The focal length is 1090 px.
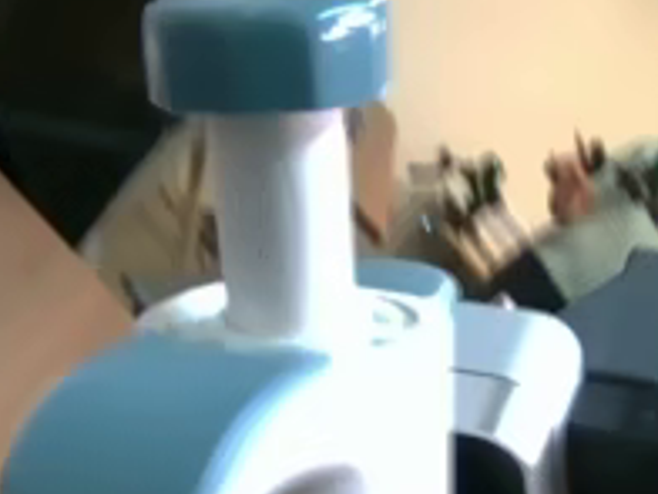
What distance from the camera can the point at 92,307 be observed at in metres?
0.95

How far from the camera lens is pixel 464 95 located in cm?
437.2

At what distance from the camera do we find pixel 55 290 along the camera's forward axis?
910mm

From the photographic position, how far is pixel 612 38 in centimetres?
434.0

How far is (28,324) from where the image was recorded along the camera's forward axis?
836mm

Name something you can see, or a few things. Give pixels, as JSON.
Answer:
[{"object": "blue plunger", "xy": [263, 52]}]

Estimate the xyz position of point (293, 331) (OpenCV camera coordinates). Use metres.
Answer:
(-0.003, 0.008, 0.105)

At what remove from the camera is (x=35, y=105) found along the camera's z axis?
129.4cm

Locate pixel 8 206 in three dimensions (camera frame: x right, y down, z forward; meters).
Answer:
(-0.266, -0.032, 0.943)

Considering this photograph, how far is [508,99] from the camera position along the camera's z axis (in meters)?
4.38

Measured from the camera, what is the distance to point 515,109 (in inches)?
172.43
